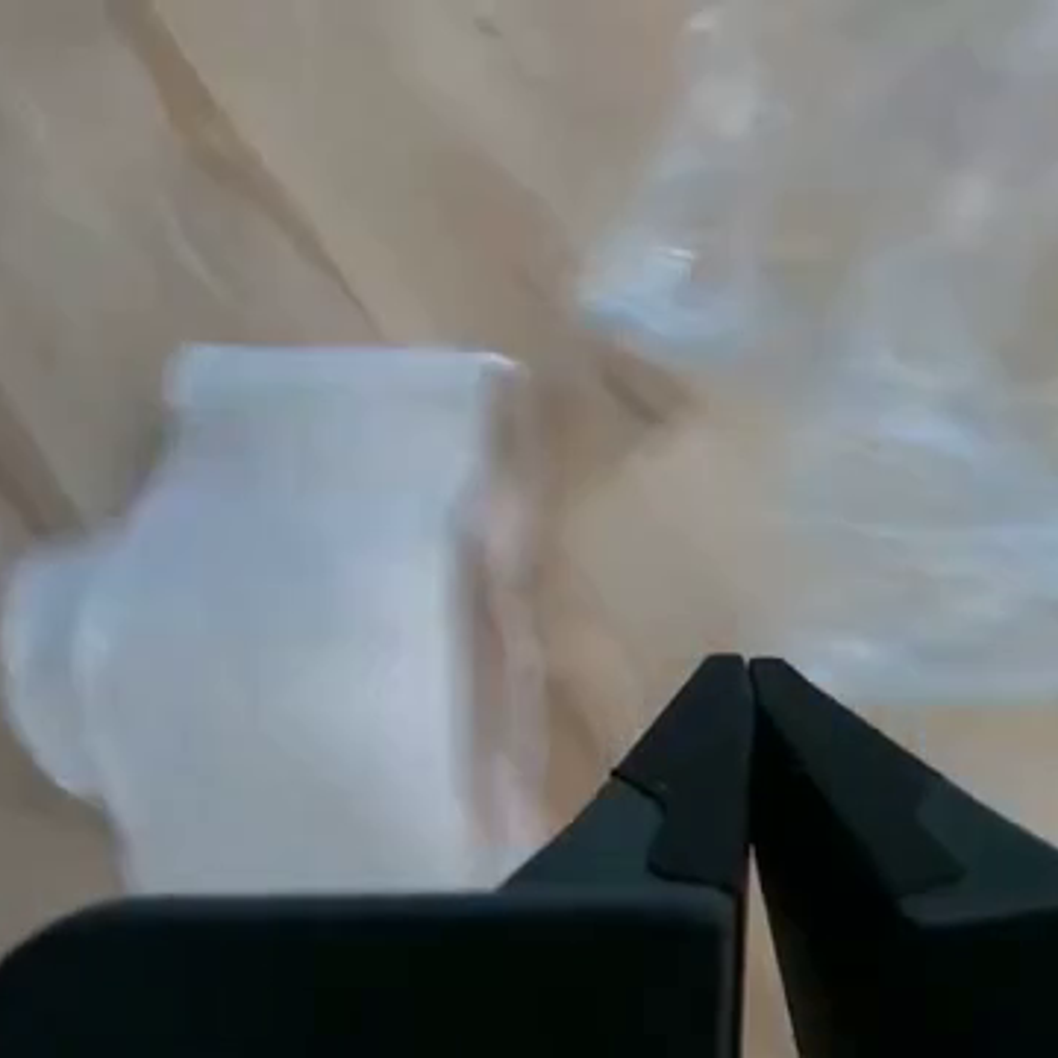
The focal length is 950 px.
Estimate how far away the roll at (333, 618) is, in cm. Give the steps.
Actual size ≈ 10.8 cm
Endpoints: (1, 618), (533, 618)
Apparent size = 533 − 1 = 532 px
Depth = focal length × actual size ÷ apparent size = 950 × 10.8 ÷ 532 = 19.3 cm
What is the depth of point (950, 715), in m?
0.177
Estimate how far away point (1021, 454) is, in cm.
17.7
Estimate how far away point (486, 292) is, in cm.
20.5
